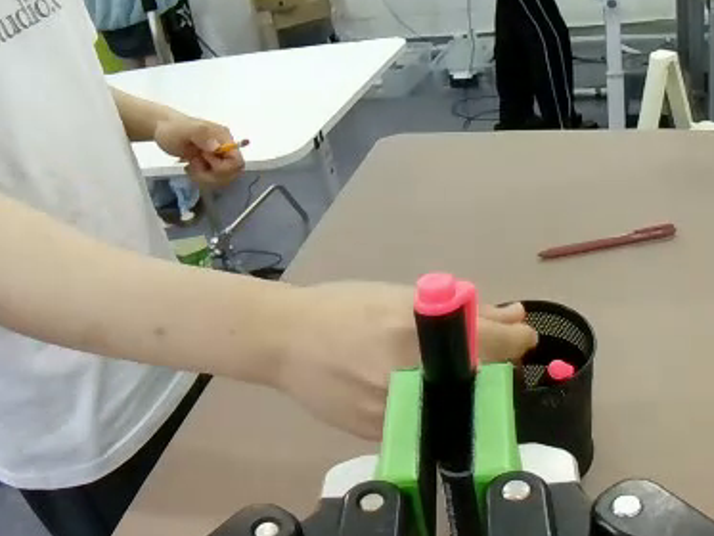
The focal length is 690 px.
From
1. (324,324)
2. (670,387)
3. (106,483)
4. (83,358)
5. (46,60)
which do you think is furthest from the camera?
(106,483)

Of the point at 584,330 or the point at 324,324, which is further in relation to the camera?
the point at 584,330

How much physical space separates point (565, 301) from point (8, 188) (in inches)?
18.97

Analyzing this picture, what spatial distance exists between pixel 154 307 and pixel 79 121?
30.6 centimetres

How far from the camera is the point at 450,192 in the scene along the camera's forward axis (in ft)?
2.584

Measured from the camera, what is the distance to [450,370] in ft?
0.474

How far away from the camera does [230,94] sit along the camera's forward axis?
130.0 centimetres

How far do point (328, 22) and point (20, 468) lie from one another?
3559 mm

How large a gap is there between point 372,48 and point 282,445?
3.430ft

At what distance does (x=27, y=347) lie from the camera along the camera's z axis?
1.882 ft

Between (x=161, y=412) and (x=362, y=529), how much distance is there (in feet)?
2.134

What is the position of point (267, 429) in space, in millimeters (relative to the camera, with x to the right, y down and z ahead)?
(-72, 127, 534)

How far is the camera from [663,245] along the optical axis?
0.622 meters

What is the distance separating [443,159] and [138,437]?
0.494 m

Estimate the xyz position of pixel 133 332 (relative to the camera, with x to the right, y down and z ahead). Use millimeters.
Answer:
(-124, 36, 370)

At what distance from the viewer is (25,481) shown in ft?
2.070

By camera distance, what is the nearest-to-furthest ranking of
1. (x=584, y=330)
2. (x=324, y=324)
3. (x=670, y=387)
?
1. (x=324, y=324)
2. (x=584, y=330)
3. (x=670, y=387)

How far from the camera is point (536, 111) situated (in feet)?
9.040

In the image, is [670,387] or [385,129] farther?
[385,129]

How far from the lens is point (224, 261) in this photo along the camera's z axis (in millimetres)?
2423

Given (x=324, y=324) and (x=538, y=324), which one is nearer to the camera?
(x=324, y=324)

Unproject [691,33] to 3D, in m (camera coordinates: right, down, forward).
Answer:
(1.496, -1.058, 2.753)

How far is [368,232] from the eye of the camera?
75.1 cm
